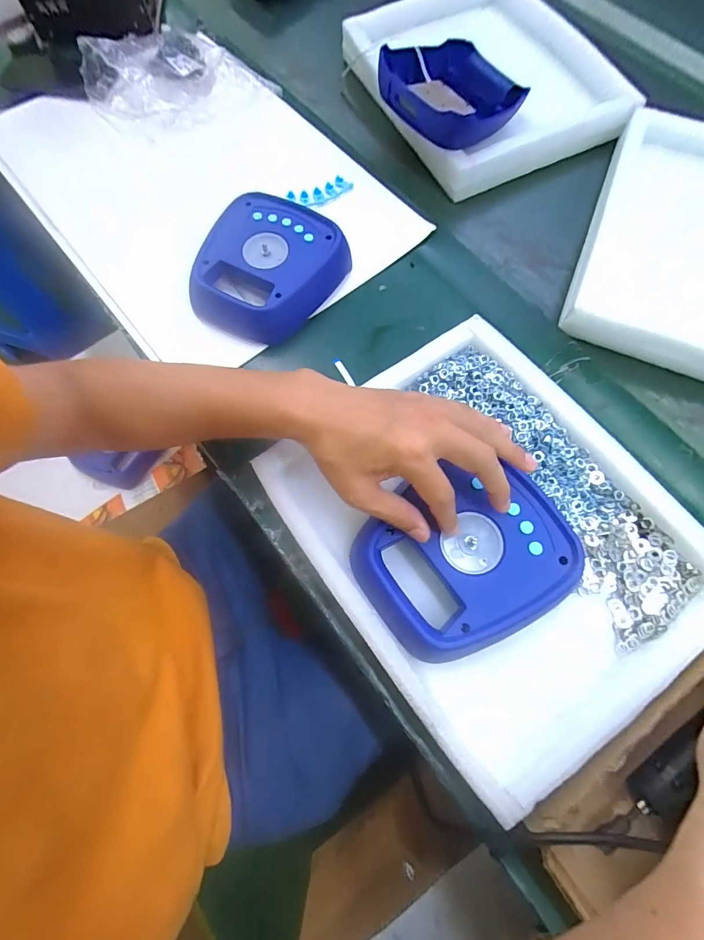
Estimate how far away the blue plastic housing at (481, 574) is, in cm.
34.0
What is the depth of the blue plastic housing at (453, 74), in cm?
55.3
